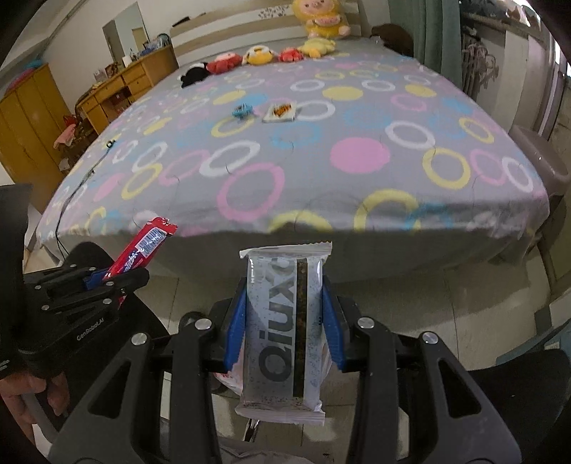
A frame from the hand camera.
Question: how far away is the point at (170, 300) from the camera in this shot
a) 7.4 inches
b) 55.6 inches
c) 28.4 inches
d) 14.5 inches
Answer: c)

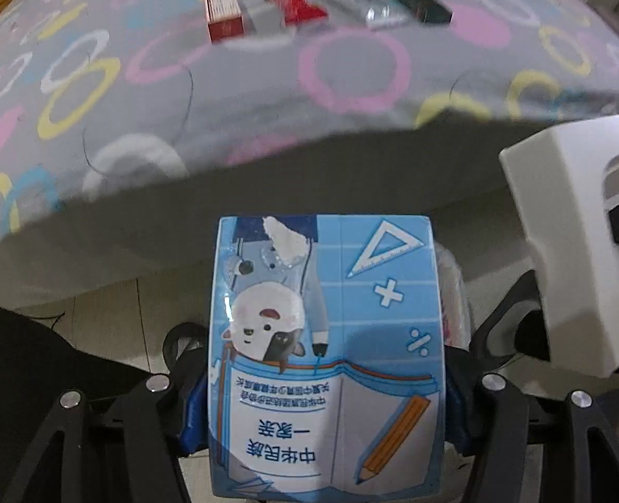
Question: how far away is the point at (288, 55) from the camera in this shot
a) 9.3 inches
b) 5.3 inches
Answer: a)

